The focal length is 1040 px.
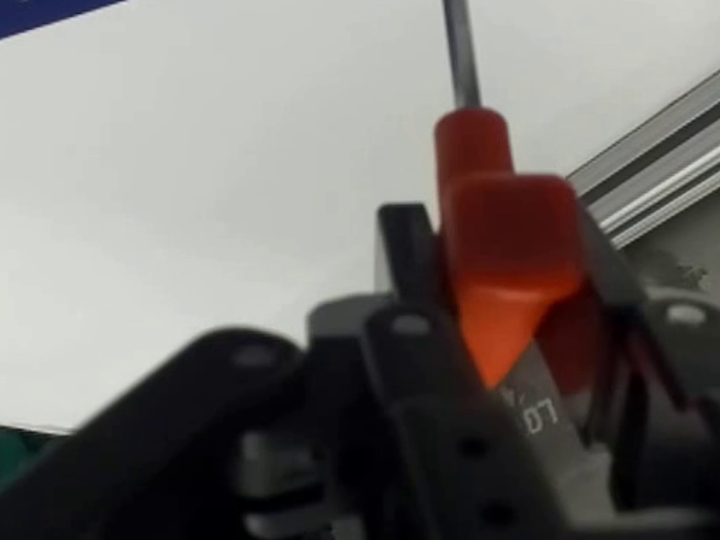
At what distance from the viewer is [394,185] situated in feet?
1.779

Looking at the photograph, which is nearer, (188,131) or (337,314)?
(337,314)

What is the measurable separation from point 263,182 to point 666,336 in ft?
1.335

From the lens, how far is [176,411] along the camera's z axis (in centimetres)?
10.8

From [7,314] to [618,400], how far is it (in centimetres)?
50.1

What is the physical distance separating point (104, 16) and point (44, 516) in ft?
1.139

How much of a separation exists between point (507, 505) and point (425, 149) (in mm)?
441

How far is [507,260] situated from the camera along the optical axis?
144 millimetres

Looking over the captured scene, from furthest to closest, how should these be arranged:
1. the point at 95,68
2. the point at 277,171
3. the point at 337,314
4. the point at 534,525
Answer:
the point at 277,171, the point at 95,68, the point at 337,314, the point at 534,525

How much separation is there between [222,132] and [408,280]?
1.141 feet

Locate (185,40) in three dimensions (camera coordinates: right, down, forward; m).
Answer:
(-0.072, -0.095, 0.426)

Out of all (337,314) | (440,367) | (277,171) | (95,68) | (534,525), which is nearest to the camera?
(534,525)

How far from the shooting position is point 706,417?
0.105 metres

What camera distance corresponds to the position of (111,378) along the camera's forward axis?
0.664m

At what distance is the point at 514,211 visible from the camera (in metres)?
0.149

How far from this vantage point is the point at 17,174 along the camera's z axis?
477 millimetres

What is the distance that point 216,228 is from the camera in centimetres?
54.4

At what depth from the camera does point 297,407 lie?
0.117m

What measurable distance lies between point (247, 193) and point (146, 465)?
1.408 feet

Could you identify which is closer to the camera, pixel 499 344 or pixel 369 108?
pixel 499 344

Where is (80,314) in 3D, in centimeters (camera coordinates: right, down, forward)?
(-16.0, 2.6, 59.3)

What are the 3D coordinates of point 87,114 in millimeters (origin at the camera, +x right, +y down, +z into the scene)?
(-120, -68, 453)
